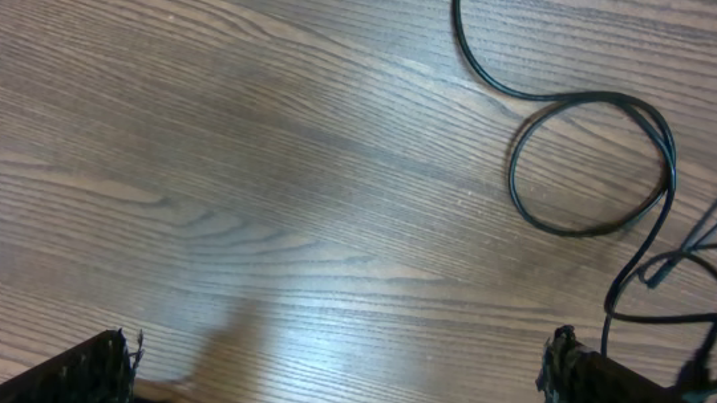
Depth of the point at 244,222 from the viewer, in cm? Depth: 36.5 cm.
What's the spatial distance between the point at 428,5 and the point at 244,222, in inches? They're about 8.9 in apart.
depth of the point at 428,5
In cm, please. The camera is 32.9 cm from the point at 428,5.
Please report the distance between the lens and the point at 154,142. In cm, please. 34.3 cm from the camera.
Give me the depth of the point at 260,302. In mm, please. Roughly 386 mm.
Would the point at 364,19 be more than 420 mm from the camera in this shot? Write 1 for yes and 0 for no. 0
